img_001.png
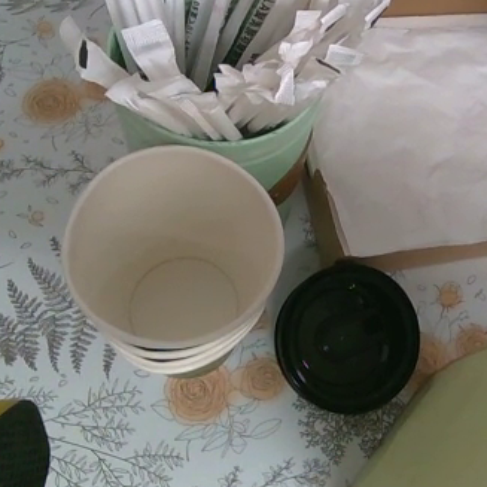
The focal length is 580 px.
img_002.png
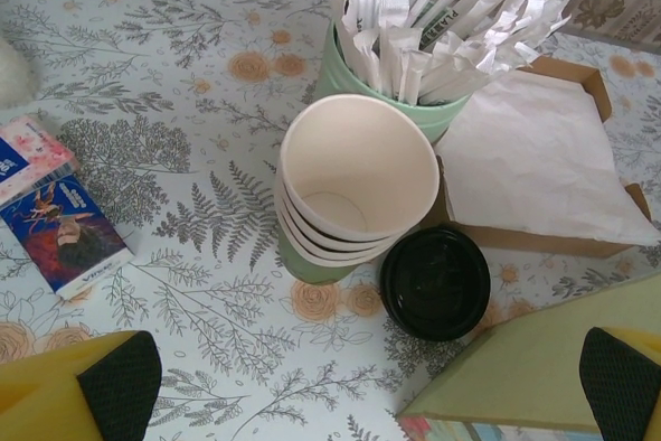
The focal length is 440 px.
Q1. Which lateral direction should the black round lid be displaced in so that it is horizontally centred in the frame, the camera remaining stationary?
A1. left

